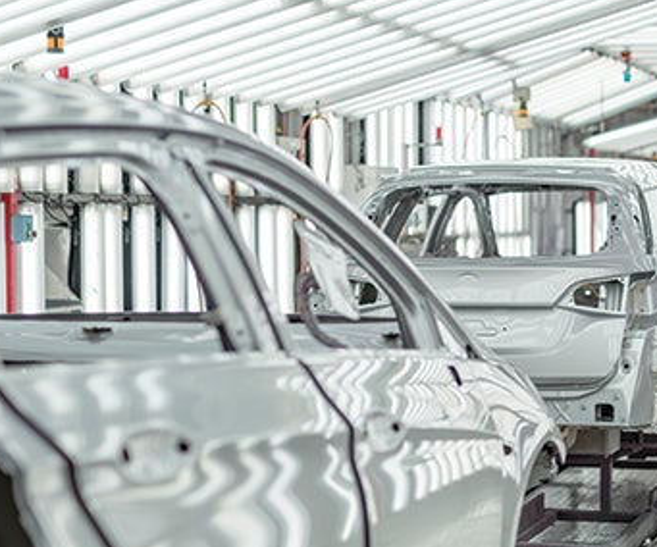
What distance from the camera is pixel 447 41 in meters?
23.7

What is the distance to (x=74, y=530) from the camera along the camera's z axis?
2.46 metres

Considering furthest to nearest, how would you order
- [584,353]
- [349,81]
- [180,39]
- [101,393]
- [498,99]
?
[498,99] → [349,81] → [180,39] → [584,353] → [101,393]

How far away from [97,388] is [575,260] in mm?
5984

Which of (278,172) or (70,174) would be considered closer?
(278,172)

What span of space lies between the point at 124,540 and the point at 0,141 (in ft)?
2.12

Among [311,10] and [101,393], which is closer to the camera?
[101,393]

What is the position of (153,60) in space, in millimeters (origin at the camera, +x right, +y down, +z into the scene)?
(-1779, -2160, 18428)

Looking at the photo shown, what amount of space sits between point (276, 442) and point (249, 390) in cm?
10

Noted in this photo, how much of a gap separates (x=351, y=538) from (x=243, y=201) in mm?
19358

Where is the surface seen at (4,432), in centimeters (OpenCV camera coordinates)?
(-43, 21, 240)

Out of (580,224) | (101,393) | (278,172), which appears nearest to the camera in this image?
(101,393)

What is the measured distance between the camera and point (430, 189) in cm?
873

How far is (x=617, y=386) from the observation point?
26.7 ft

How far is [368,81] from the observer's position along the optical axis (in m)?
23.9

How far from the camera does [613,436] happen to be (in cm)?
865

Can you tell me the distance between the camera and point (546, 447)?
525 centimetres

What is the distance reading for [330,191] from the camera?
3.96 metres

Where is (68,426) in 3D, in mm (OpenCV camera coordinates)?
(-360, 212, 2518)

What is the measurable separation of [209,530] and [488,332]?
18.4ft

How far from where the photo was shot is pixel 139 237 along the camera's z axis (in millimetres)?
20276

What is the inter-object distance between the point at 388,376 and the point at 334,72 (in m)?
19.2
